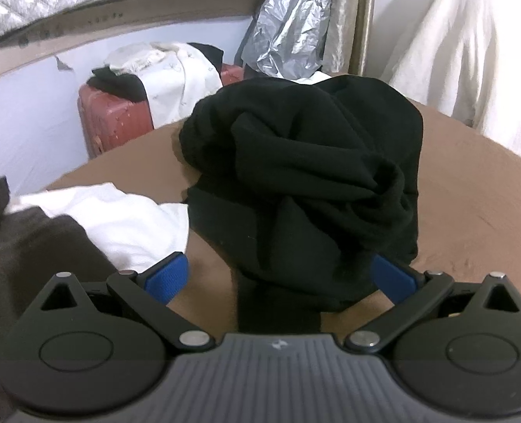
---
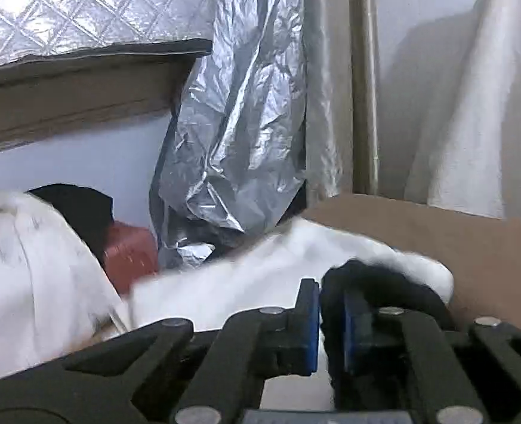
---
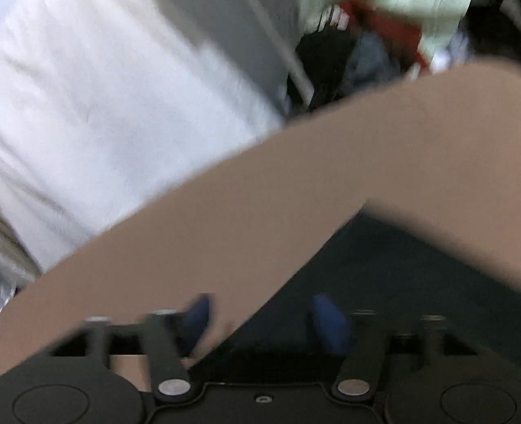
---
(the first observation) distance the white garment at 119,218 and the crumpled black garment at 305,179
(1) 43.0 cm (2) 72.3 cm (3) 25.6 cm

(3) 25.6 cm

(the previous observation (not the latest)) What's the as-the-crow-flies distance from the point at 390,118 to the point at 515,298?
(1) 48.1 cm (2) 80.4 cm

(2) 80.4 cm

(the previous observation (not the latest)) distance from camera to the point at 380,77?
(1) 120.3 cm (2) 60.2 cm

(1) 120.3 cm

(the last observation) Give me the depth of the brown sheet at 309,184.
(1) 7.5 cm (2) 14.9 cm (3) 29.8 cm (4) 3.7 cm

(3) 29.8 cm

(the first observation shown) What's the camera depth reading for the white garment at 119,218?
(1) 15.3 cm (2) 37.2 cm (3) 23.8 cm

(2) 37.2 cm

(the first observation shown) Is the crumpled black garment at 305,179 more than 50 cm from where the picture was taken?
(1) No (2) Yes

(1) No

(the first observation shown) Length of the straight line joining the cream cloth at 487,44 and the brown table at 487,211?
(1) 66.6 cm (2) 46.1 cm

(1) 66.6 cm

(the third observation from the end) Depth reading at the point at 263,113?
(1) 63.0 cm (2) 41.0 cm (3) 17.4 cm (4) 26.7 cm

(2) 41.0 cm

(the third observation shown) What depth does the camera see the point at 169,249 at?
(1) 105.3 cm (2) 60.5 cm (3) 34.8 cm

(3) 34.8 cm

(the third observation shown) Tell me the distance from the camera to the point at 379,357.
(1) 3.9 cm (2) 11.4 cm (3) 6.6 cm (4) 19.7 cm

(3) 6.6 cm

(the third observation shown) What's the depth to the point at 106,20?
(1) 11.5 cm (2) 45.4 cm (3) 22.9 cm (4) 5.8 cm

(2) 45.4 cm

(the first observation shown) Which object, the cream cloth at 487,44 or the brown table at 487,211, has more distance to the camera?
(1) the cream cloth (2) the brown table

(1) the cream cloth

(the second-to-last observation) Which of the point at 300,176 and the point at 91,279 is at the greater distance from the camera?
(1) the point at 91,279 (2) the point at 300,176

(2) the point at 300,176

